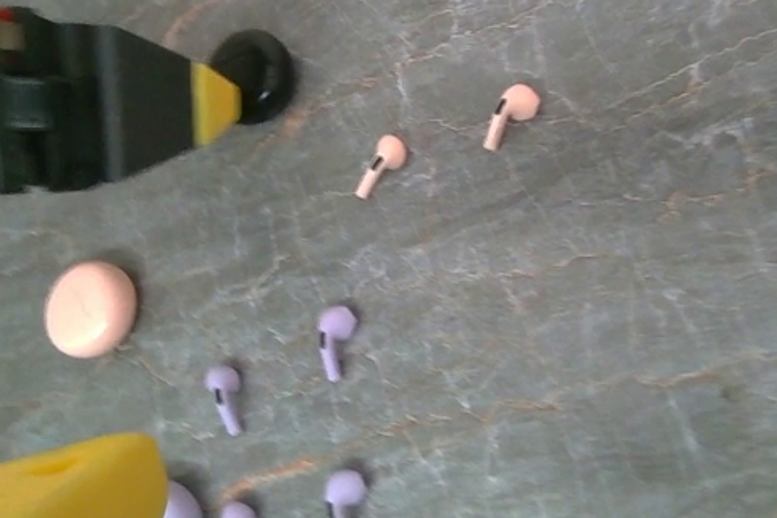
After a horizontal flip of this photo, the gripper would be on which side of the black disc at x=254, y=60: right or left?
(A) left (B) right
A
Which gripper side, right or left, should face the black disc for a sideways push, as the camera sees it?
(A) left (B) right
A
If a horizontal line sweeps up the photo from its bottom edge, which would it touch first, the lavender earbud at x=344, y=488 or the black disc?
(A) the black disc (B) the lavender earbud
B
